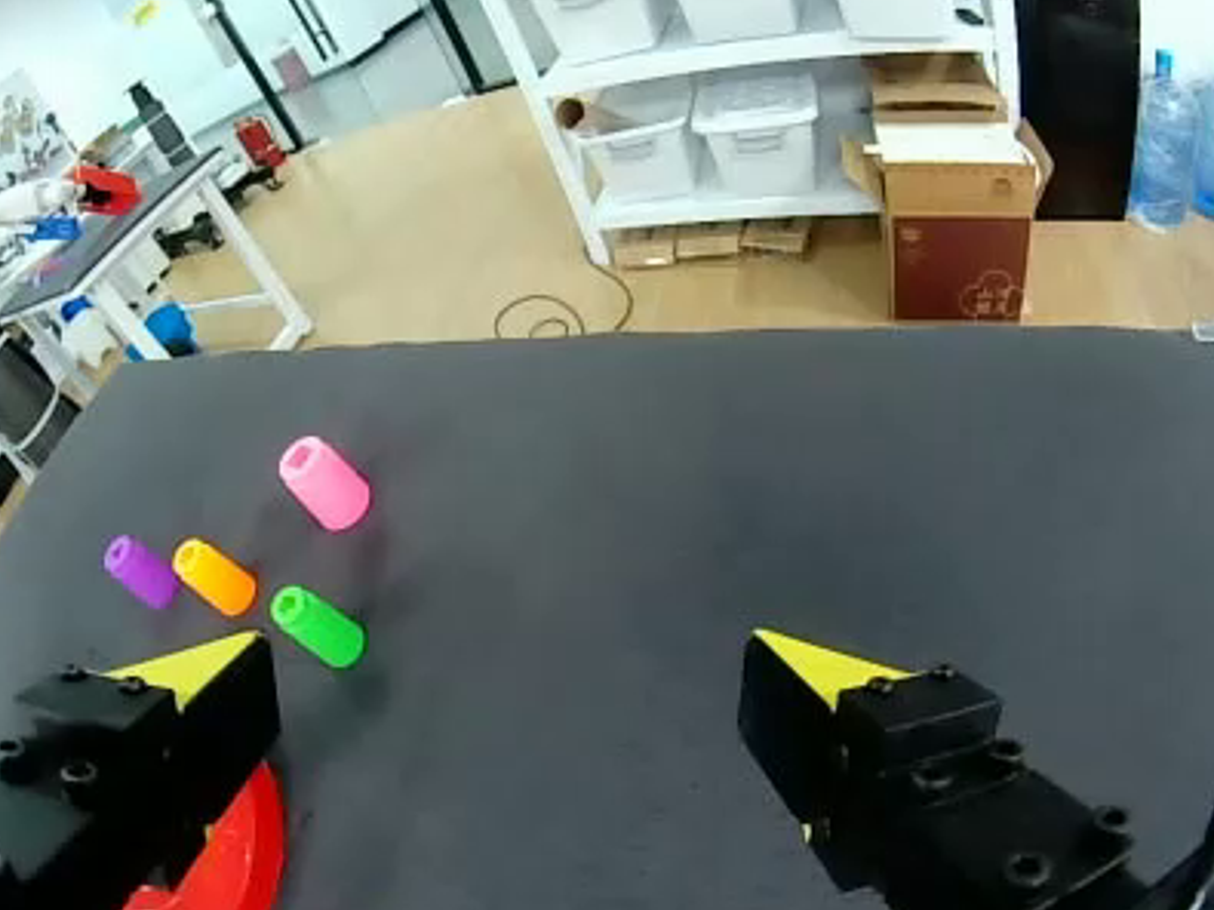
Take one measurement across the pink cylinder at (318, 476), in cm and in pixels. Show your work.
Physical span ≈ 6.4 cm
Edge pixels: (289, 448), (359, 517)
Span in the image = √((359 - 289)² + (517 - 448)²) = 98 px
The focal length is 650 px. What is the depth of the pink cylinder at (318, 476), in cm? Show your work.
Distance = focal length × physical span / span in the image = 650 × 6.4 / 98 = 42.4 cm
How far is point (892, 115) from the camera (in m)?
1.198
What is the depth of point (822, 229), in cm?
161.4
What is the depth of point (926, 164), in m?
1.057
